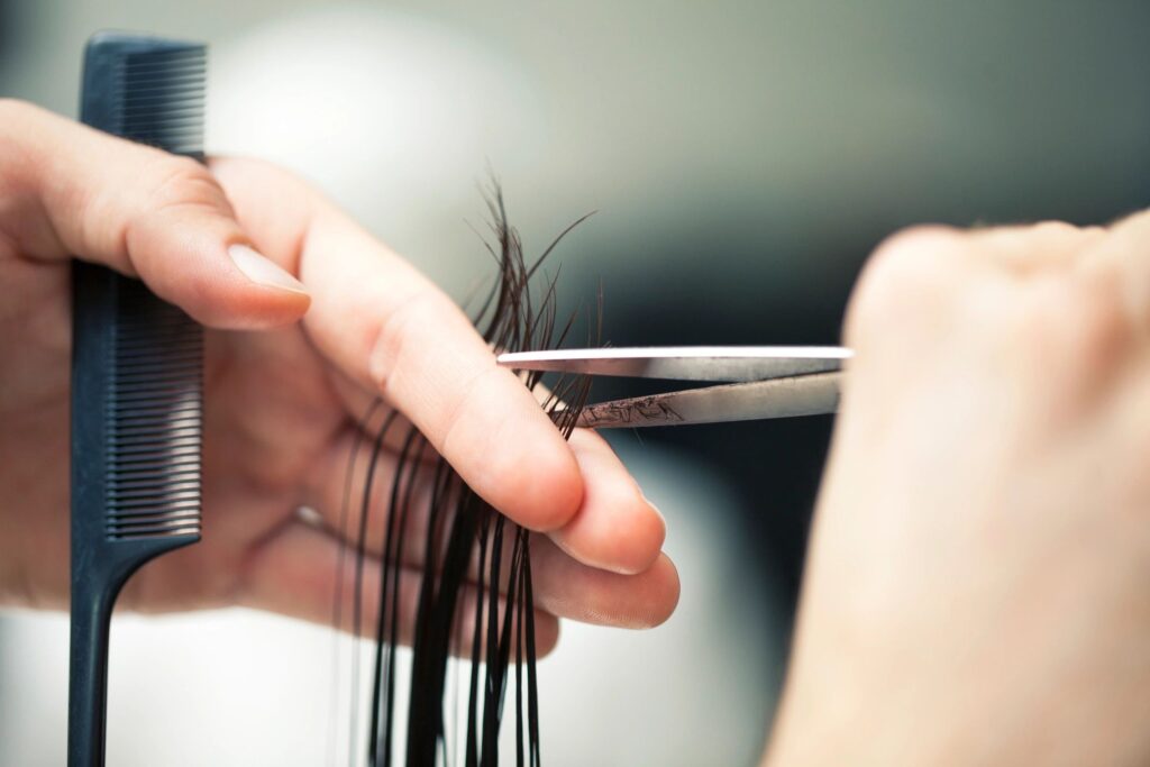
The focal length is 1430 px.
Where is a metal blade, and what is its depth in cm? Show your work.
Position in the image: (687, 361)
Opposite edges: (498, 361), (850, 356)
Apparent span = √((850 - 498)² + (361 - 356)²) = 352 px
True span ≈ 6.1 cm
Distance from the camera = focal length · true span / apparent span = 1430 · 6.1 / 352 = 24.8 cm
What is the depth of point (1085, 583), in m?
0.206
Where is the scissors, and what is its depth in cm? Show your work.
Position in the image: (708, 364)
Opposite edges: (496, 361), (839, 384)
Apparent span = √((839 - 496)² + (384 - 361)²) = 344 px
True span ≈ 5.9 cm
Distance from the camera = focal length · true span / apparent span = 1430 · 5.9 / 344 = 24.5 cm
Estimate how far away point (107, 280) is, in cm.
30.7
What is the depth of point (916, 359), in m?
0.214
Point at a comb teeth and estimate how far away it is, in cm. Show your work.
Position in the image: (153, 420)
Opposite edges: (153, 295), (153, 537)
Apparent span = 537 - 295 = 242 px
True span ≈ 5.2 cm
Distance from the camera = focal length · true span / apparent span = 1430 · 5.2 / 242 = 30.7 cm
